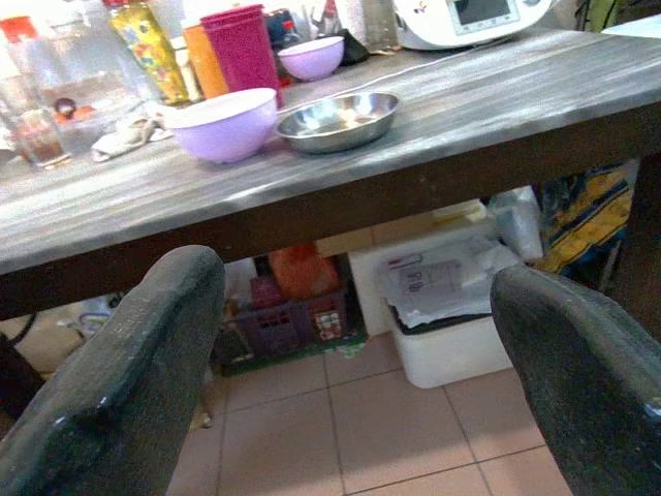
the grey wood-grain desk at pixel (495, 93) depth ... 20.8 inches
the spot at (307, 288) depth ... 44.2 inches
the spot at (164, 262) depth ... 3.5 inches
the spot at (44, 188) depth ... 25.3 inches
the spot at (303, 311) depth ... 45.0 inches
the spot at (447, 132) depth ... 17.8 inches
